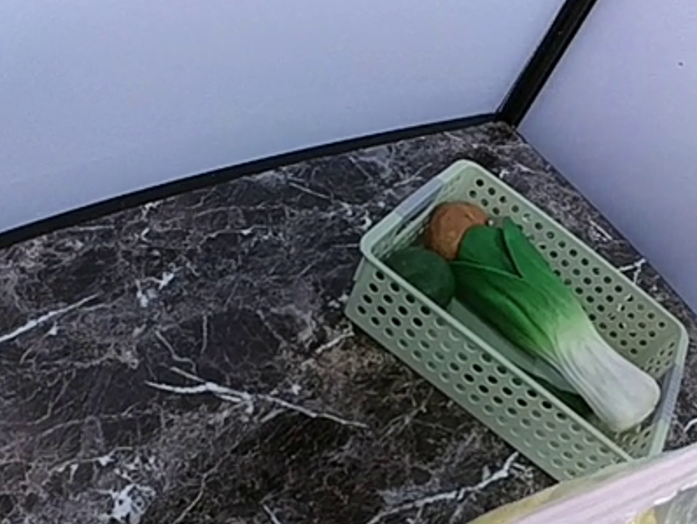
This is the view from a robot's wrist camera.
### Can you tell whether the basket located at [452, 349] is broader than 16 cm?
Yes

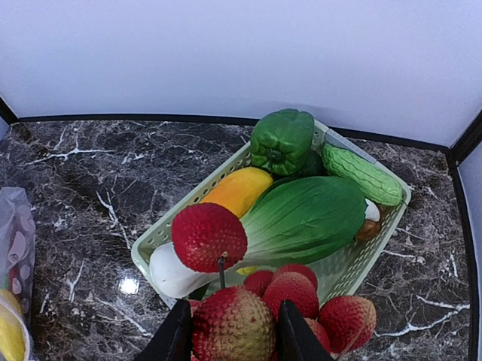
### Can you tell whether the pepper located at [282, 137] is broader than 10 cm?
No

